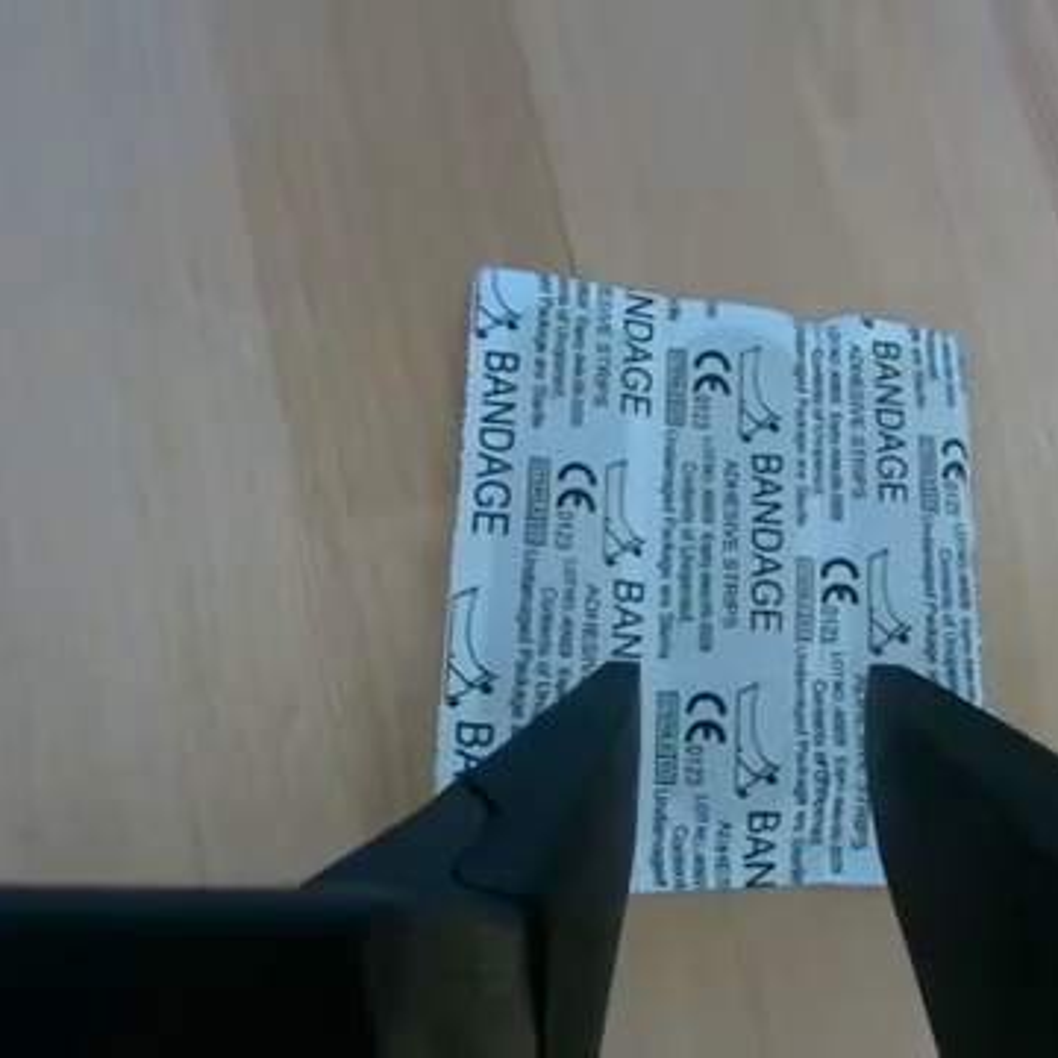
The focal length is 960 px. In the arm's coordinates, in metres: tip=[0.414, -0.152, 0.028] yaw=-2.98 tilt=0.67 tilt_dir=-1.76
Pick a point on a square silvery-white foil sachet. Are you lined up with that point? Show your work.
Square silvery-white foil sachet: at (712, 574)
Going straight down, the gripper lands at: (675, 725)
Error right in the picture ≈ 0.006 m
Error up in the picture ≈ 0.022 m
Picture right, in the arm's axes = (cos(yaw), sin(yaw)) = (cos(-2.98), sin(-2.98)) = (-0.987, -0.161)
Picture up, in the arm's axes = (-sin(yaw), cos(yaw)) = (0.161, -0.987)
Move = error right × picture right + error up × picture up = 0.006 × (-0.987, -0.161) + 0.022 × (0.161, -0.987) = (-0.002, -0.023) m
New position = tip + move = (0.414, -0.152) + (-0.002, -0.023) = (0.412, -0.175) m
Length of the move = √((-0.002)² + (-0.023)²) = 0.023 m
Lined up (within 0.02 m)? 0.023 ≥ 0.02, so no
